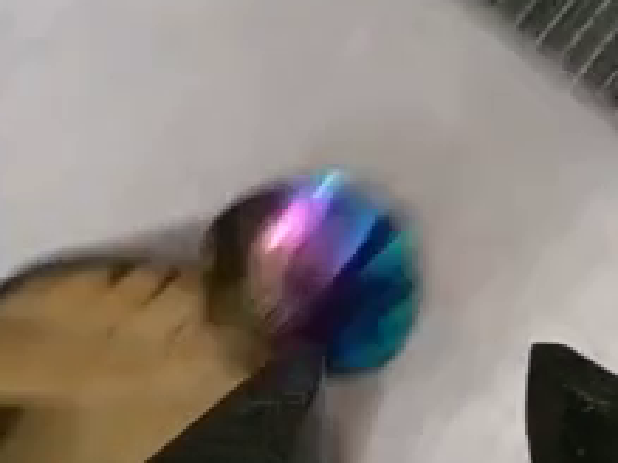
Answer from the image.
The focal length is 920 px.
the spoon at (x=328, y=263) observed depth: 28.1 centimeters
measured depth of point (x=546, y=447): 9.5 centimeters
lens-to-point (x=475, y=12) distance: 25.7 centimeters
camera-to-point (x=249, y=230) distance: 29.1 centimeters
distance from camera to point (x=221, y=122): 29.0 centimeters
